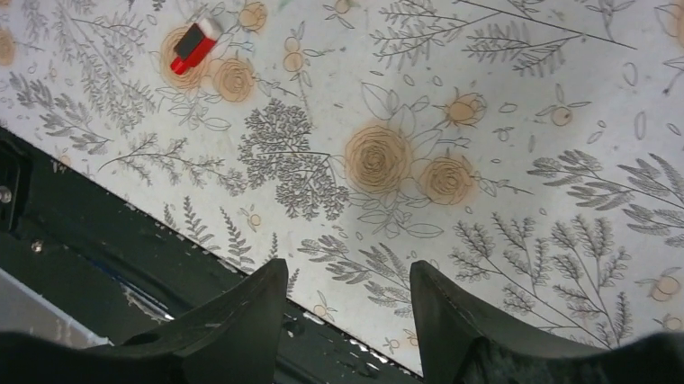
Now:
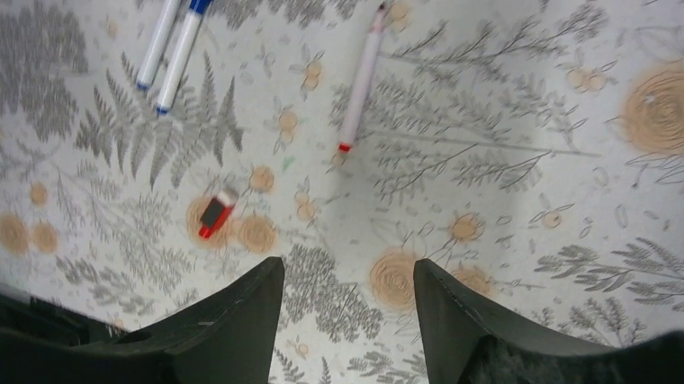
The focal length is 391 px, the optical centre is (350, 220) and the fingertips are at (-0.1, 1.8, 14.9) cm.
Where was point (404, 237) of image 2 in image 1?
[393, 110]
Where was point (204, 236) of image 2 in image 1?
[176, 71]
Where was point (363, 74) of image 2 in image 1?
out of view
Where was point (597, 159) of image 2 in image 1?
[632, 52]
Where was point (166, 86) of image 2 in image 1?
out of view
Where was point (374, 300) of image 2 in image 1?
[344, 177]
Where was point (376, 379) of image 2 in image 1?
[326, 266]
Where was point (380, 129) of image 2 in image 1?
out of view
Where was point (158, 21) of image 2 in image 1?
out of view
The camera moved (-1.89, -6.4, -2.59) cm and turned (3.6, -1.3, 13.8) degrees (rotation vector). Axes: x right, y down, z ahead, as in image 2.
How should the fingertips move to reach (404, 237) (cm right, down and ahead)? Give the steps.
Same point in image 1: (393, 110)
Lens distortion: small
With the camera's turn undone = (393, 110) rotated by (-3.6, 1.3, -13.8) degrees = (377, 128)
Disparity in y = 128 - 237 = -109 px
Pixels from centre = 128 - 220 = -92 px
Depth = (focal length * move down - pixels from centre * move ahead) / disparity = (391 * (-6.4) - (-92) * (-2.59)) / (-109) = (-2502.4 - 238.28) / (-109) = -2740.68 / (-109) = 25.1 cm
Right of the camera = (x - centre x) * depth / focal length = (404 - 350) * 25.1 / 391 = 3.5 cm
Down from the camera = (y - centre y) * depth / focal length = (237 - 220) * 25.1 / 391 = 1.1 cm
From the fingertips = (right, down, depth) - fingertips = (3.5, 1.1, 25.1) - (-0.1, 1.8, 14.9) = (3.6, -0.7, 10.2) cm
Is that point where the fingertips would close? no
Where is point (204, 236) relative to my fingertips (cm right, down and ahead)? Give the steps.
Same point in image 1: (176, 71)
Lens distortion: small
With the camera's turn undone = (176, 71) rotated by (-3.6, 1.3, -13.8) degrees = (163, 143)
Disparity in y = 143 - 236 = -93 px
Pixels from centre = 143 - 220 = -77 px
Depth = (focal length * move down - pixels from centre * move ahead) / disparity = (391 * (-6.4) - (-77) * (-2.59)) / (-93) = (-2502.4 - 199.43) / (-93) = -2701.83 / (-93) = 29.1 cm
Right of the camera = (x - centre x) * depth / focal length = (204 - 350) * 29.1 / 391 = -10.9 cm
Down from the camera = (y - centre y) * depth / focal length = (236 - 220) * 29.1 / 391 = 1.2 cm
From the fingertips = (right, down, depth) - fingertips = (-10.9, 1.2, 29.1) - (-0.1, 1.8, 14.9) = (-10.8, -0.6, 14.2) cm
Is that point where the fingertips would close? no
